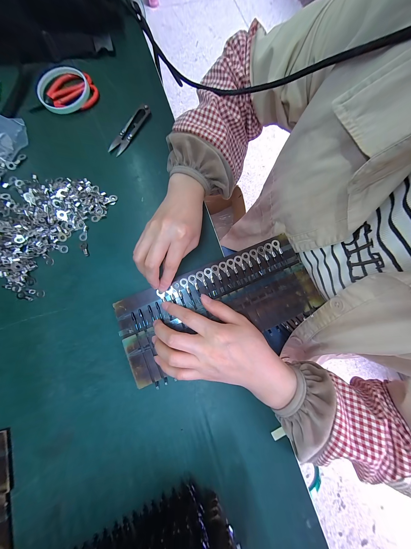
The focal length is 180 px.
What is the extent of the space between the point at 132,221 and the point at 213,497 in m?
0.369

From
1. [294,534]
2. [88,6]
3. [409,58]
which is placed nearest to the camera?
[409,58]

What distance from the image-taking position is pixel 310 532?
20.8cm

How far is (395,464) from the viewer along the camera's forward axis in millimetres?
186

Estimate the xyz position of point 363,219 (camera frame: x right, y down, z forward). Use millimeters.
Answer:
(154, -54, 173)

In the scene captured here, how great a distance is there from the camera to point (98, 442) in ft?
0.721

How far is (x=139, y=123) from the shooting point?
296 millimetres

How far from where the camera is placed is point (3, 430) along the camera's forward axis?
0.713ft

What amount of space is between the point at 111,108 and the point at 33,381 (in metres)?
0.441

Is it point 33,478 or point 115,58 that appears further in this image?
point 115,58

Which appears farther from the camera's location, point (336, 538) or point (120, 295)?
point (336, 538)

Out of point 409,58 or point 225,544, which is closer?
point 409,58

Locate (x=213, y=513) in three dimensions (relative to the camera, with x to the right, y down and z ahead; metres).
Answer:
(0.009, 0.256, 0.191)

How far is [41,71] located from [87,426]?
54.0cm

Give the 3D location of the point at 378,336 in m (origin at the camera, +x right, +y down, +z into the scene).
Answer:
(0.172, 0.061, 0.177)

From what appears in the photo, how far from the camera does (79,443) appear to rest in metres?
0.219

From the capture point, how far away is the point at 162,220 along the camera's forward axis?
0.207m

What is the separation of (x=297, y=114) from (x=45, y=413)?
1.620 ft

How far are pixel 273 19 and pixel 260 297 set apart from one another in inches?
104.81

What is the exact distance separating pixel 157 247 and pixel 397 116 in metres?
0.228

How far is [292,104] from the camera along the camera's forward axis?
0.714ft

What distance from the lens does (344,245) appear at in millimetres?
207

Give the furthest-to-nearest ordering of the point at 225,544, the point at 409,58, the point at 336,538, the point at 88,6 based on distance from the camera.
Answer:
the point at 336,538
the point at 88,6
the point at 225,544
the point at 409,58
